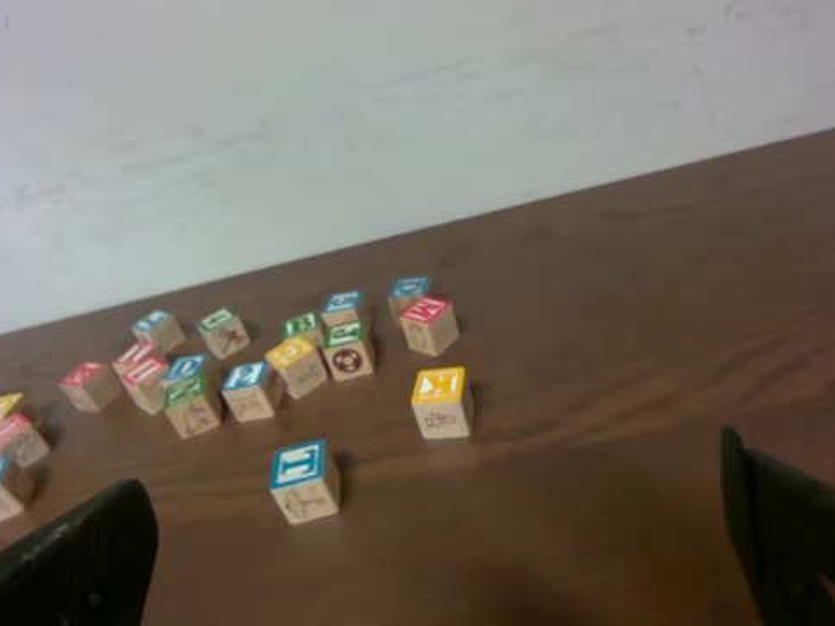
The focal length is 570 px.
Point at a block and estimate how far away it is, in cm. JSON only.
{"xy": [307, 489], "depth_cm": 30.2}
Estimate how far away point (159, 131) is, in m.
0.562
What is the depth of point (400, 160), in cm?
58.7
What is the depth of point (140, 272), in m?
0.637
